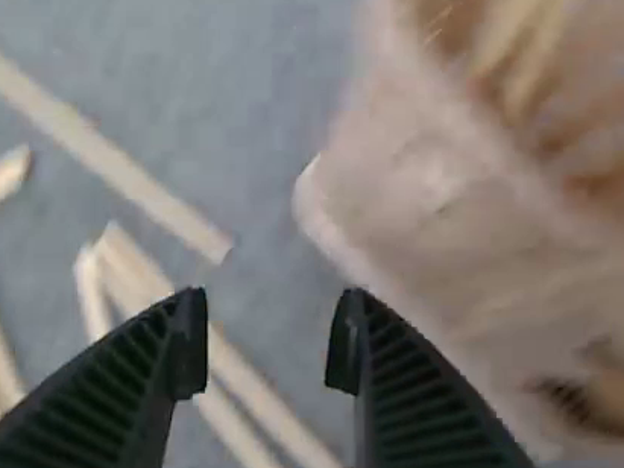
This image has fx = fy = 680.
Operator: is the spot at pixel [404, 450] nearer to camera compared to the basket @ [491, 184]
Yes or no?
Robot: yes
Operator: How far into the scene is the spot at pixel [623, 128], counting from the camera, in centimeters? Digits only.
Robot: 19.8
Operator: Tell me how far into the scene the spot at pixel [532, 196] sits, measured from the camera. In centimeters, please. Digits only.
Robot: 12.2
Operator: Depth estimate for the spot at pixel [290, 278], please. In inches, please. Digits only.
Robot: 10.5
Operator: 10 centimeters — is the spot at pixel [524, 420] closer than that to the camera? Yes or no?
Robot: no
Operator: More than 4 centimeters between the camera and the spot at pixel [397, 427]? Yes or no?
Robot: yes
